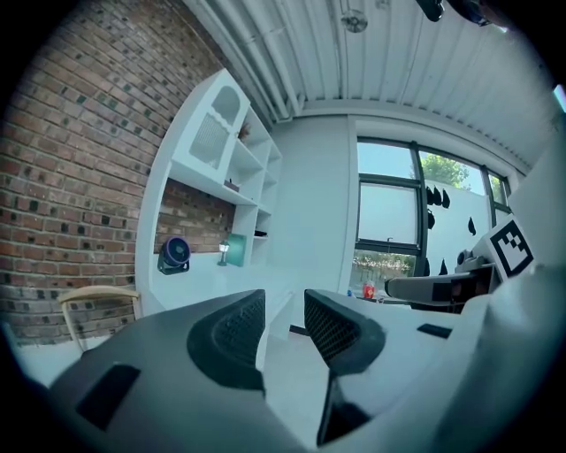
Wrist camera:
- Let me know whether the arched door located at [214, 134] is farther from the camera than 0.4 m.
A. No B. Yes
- B
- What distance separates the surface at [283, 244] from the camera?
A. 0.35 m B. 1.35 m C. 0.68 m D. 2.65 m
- B
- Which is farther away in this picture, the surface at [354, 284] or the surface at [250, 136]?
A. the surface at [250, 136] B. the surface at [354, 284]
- B
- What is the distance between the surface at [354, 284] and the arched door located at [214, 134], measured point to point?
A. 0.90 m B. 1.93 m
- B
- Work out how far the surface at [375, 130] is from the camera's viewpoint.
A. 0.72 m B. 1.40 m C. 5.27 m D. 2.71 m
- B
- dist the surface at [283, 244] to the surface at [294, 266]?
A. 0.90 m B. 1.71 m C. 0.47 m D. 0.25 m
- D
